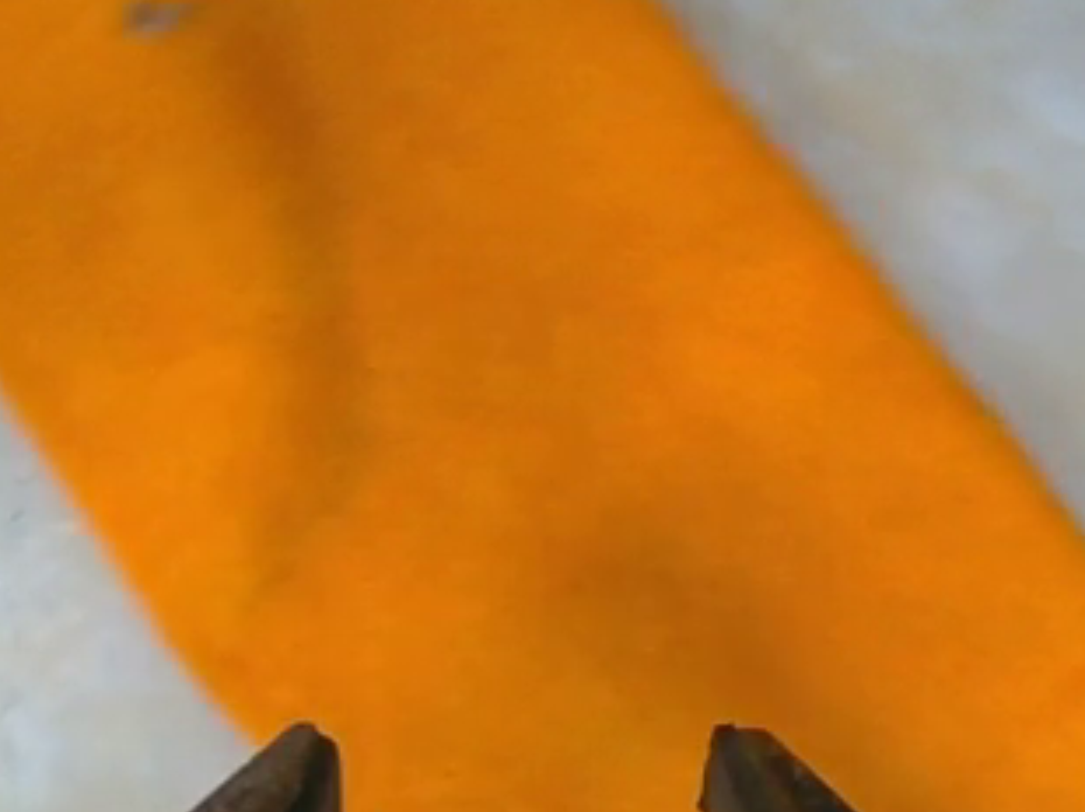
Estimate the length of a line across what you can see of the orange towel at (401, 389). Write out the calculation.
True size ≈ 12.5 cm
Endpoints: (146, 593), (743, 119)
Size in pixels = √((743 - 146)² + (593 - 119)²) = 762 px
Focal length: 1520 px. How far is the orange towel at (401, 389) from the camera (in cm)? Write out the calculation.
Distance from the camera = focal length · true size / size in pixels = 1520 · 12.5 / 762 = 24.9 cm
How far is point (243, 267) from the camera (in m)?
0.241
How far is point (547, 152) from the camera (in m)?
0.243
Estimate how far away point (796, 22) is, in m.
0.253
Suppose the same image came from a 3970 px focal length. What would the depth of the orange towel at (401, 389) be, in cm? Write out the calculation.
Distance from the camera = focal length · true size / size in pixels = 3970 · 12.5 / 762 = 65.1 cm
